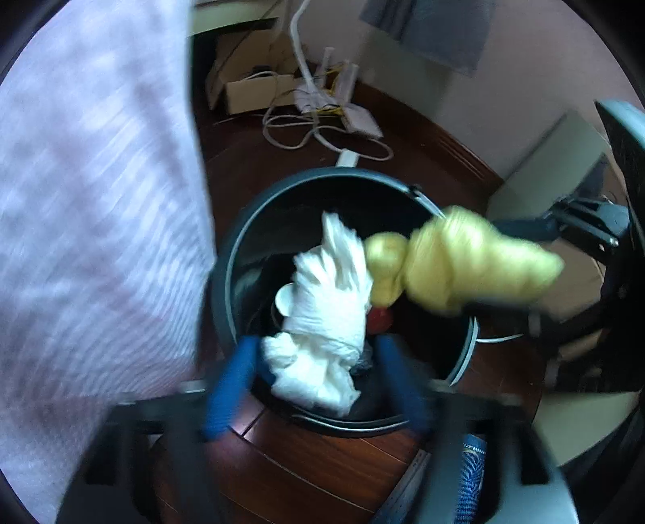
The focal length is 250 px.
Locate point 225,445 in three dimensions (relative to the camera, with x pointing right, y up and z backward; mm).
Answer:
(-148, -282, -318)

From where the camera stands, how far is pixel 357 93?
0.654 meters

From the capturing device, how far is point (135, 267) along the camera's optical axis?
7.8cm

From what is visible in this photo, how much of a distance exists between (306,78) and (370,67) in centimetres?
21.0

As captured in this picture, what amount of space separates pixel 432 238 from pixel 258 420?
37.1cm

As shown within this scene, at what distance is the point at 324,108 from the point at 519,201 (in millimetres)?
574

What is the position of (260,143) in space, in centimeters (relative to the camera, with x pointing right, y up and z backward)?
(-13.7, 32.7, -54.2)

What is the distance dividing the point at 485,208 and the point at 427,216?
1.898ft

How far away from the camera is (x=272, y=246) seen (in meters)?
0.268

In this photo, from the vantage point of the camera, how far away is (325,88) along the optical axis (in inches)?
25.25

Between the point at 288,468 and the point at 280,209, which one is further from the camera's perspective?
the point at 288,468

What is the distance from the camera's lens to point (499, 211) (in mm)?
523

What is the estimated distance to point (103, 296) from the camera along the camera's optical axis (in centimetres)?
6.6

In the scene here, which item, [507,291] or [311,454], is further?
[311,454]

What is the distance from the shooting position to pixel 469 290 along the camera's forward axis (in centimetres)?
11.3

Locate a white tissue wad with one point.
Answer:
(323, 323)

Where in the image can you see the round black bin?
(242,258)

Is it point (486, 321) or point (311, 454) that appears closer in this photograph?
point (486, 321)

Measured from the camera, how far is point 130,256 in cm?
7.2
